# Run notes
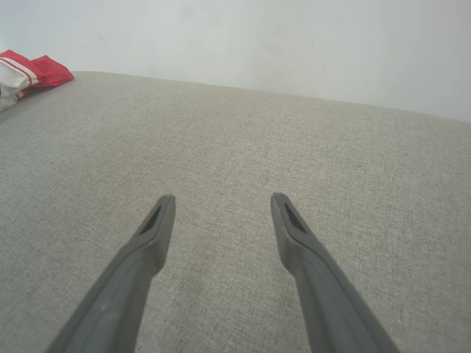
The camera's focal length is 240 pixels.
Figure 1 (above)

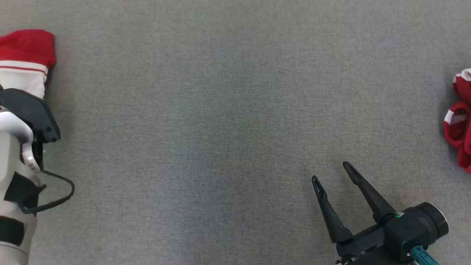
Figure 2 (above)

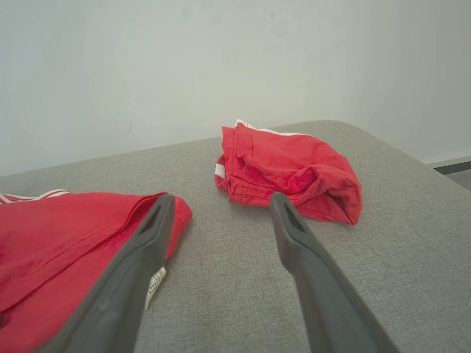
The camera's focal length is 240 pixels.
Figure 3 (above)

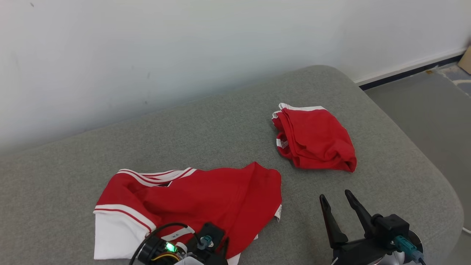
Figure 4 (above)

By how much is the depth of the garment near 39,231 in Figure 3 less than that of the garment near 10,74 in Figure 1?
93 mm.
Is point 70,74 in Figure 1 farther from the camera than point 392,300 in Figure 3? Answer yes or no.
Yes.
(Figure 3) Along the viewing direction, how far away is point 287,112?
~664 mm.
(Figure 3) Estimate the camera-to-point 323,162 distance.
~306 mm.
